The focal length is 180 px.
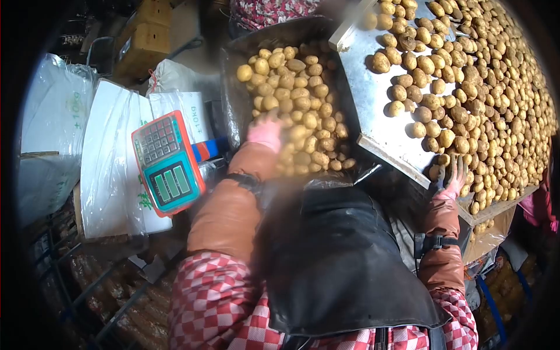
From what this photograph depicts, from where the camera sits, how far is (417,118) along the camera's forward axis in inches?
14.77

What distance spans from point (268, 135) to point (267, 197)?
17.2 cm

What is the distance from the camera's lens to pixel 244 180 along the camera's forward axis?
1.229ft

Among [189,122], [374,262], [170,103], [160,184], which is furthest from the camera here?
[189,122]

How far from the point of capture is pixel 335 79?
0.489 meters

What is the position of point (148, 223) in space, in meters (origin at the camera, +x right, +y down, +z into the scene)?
(-0.372, 0.128, 0.349)

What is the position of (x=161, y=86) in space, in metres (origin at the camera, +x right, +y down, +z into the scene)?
(-0.651, -0.447, 0.646)

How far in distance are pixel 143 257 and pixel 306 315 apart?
1.198 m

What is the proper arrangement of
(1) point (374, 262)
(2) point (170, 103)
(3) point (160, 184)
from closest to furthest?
1. (1) point (374, 262)
2. (3) point (160, 184)
3. (2) point (170, 103)

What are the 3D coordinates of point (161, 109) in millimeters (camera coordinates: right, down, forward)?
(-405, -206, 425)

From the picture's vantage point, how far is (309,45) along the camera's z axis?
461 mm

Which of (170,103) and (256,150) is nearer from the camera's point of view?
(256,150)

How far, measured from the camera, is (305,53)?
1.585 ft

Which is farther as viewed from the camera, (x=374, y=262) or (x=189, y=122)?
(x=189, y=122)

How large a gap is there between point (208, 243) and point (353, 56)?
539mm

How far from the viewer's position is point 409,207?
108.2 cm

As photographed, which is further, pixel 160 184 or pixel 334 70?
pixel 334 70

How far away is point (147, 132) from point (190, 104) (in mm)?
284

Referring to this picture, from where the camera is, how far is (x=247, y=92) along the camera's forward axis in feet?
1.722

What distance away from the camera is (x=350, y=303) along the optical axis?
5.50 inches

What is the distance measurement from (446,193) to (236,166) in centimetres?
52.8

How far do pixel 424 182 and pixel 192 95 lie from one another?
849mm

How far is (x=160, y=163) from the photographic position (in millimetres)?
362
